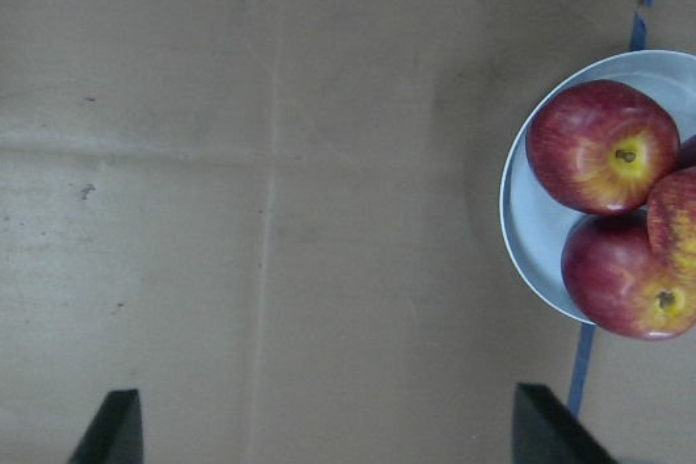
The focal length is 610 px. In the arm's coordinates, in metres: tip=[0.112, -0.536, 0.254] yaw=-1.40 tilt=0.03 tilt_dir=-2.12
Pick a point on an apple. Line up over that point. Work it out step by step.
Apple: at (600, 141)
Going straight down, the gripper lands at: (291, 222)
Offset right in the image ≈ 0.169 m
Offset up in the image ≈ 0.056 m
Image right, in the arm's axes = (cos(yaw), sin(yaw)) = (cos(-1.40), sin(-1.40)) = (0.170, -0.985)
Image up, in the arm's axes = (-sin(yaw), cos(yaw)) = (0.985, 0.170)
Move = offset right × image right + offset up × image up = 0.169 × (0.170, -0.985) + 0.056 × (0.985, 0.170) = (0.084, -0.157) m
New position = tip + move = (0.112, -0.536) + (0.084, -0.157) = (0.196, -0.693) m
Length of the move = √(0.084² + (-0.157)²) = 0.178 m
Lined up already (within 0.02 m)? 0.178 ≥ 0.02, so no
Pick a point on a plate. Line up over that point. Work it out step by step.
Plate: at (536, 224)
Going straight down, the gripper lands at: (291, 222)
Offset right in the image ≈ 0.163 m
Offset up in the image ≈ -0.003 m
Image right, in the arm's axes = (cos(yaw), sin(yaw)) = (cos(-1.40), sin(-1.40)) = (0.170, -0.985)
Image up, in the arm's axes = (-sin(yaw), cos(yaw)) = (0.985, 0.170)
Move = offset right × image right + offset up × image up = 0.163 × (0.170, -0.985) + (-0.003) × (0.985, 0.170) = (0.025, -0.161) m
New position = tip + move = (0.112, -0.536) + (0.025, -0.161) = (0.137, -0.697) m
Length of the move = √(0.025² + (-0.161)²) = 0.163 m
Lined up already (within 0.02 m)? 0.163 ≥ 0.02, so no
